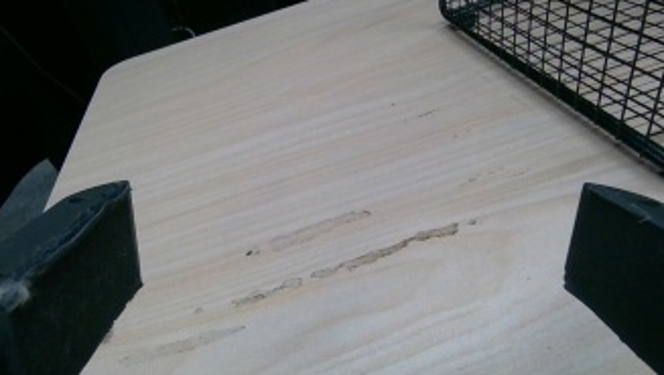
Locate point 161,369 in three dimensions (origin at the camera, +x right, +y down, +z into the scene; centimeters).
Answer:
(-6.2, 6.6, 15.8)

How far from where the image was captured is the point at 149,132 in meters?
0.30

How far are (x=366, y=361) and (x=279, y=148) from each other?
13.9cm

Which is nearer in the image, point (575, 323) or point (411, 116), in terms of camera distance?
point (575, 323)

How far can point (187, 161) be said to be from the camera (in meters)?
0.26

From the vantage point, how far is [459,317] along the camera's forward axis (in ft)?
0.49

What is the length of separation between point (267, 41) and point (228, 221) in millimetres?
232

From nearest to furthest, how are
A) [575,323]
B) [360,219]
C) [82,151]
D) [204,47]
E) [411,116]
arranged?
1. [575,323]
2. [360,219]
3. [411,116]
4. [82,151]
5. [204,47]

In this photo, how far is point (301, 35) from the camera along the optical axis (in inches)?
14.90

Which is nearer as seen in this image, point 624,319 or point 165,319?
point 624,319

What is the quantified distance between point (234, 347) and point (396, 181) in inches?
4.00

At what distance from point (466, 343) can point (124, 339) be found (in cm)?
12.7

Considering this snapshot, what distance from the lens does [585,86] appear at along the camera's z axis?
22.6cm

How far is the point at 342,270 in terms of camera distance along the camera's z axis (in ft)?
0.57

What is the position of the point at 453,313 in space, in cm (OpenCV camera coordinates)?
(4.0, 4.2, 15.1)

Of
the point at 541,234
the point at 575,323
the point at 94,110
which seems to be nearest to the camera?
the point at 575,323

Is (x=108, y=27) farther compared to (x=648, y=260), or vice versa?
(x=108, y=27)

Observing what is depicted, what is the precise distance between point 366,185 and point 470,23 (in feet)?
0.57

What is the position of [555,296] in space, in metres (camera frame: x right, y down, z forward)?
(0.072, 0.035, 0.147)

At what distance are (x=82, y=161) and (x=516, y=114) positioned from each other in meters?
0.28

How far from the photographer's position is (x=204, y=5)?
3.604 feet

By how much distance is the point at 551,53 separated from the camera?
24.2cm

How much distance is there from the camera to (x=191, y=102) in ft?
1.07
